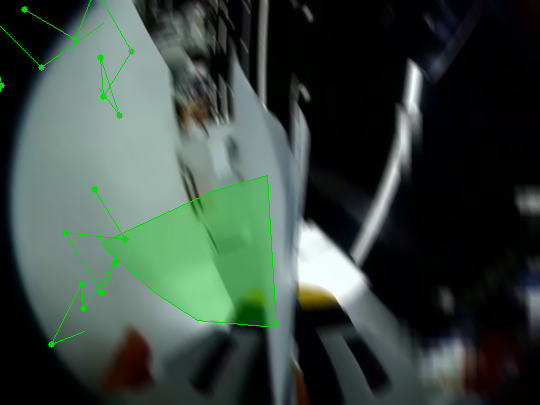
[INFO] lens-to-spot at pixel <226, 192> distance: 1313 mm
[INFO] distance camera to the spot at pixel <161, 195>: 244 mm
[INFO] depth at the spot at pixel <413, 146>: 1615 mm
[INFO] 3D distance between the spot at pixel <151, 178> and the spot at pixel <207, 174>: 593 mm
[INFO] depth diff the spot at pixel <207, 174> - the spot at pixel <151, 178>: 562 mm
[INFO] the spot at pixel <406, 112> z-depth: 1292 mm
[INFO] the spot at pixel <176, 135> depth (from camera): 721 mm
